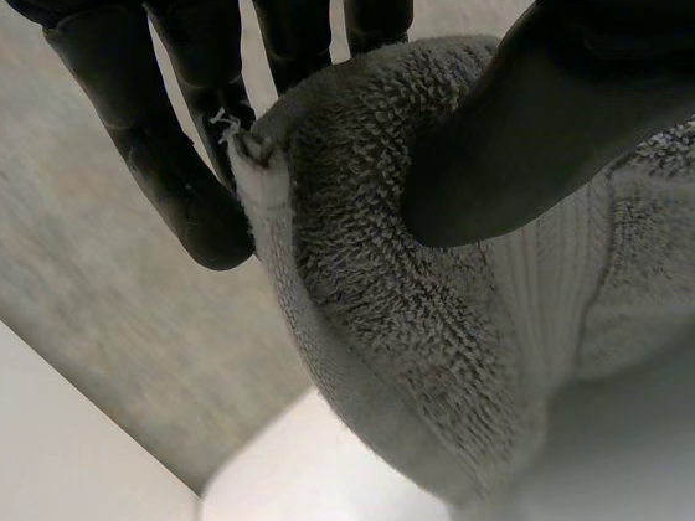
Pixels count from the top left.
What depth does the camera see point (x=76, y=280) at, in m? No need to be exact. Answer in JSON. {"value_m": 0.62}
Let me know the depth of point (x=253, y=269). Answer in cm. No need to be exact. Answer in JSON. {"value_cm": 68}
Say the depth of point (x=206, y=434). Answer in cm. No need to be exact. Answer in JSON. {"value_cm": 69}
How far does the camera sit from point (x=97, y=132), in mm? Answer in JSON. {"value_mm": 592}
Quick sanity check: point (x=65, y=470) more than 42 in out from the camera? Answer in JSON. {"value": false}
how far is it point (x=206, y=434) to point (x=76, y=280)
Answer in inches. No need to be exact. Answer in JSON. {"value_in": 11}
